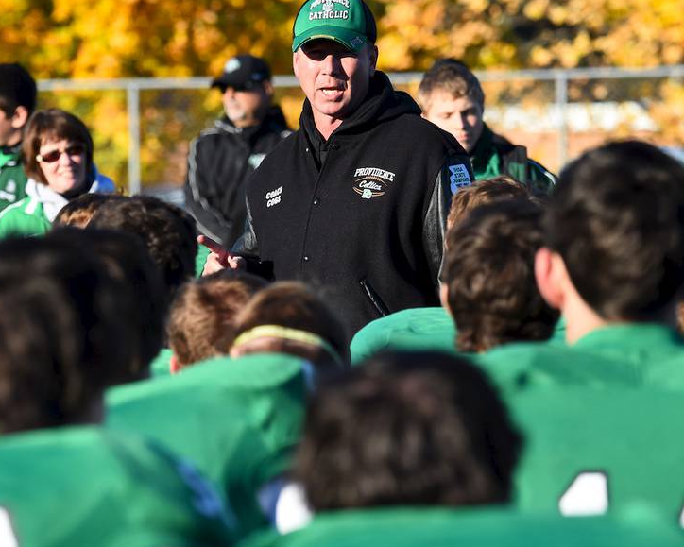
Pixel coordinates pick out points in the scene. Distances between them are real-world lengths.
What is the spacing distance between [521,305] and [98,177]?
7010 millimetres

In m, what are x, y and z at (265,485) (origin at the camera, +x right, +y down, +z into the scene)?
(-0.13, 0.36, 4.75)

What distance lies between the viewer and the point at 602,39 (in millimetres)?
32293

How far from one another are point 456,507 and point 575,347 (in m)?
1.55

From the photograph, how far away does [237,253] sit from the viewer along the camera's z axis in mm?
10484

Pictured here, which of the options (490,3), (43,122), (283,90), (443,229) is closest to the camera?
(443,229)

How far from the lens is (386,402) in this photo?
3.59 metres

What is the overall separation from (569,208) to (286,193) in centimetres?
517

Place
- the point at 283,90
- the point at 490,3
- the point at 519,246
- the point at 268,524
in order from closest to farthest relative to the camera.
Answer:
the point at 268,524 → the point at 519,246 → the point at 283,90 → the point at 490,3

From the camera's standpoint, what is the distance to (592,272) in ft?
17.3

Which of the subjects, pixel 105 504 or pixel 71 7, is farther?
pixel 71 7

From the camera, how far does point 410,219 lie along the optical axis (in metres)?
9.87

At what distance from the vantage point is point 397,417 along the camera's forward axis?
3.57 m

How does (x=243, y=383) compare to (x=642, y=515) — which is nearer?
(x=642, y=515)

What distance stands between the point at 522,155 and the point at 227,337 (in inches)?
287

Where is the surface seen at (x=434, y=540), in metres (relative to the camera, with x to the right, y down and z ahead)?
(0.11, 0.33, 3.39)

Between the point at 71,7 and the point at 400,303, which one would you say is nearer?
the point at 400,303

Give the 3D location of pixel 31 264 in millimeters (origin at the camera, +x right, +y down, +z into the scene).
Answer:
(-459, -14, 4112)

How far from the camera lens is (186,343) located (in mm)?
6683

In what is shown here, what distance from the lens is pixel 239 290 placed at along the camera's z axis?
22.5 feet

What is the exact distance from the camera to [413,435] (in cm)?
356

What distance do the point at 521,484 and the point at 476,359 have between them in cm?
34

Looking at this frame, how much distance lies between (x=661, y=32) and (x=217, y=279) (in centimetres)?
2385
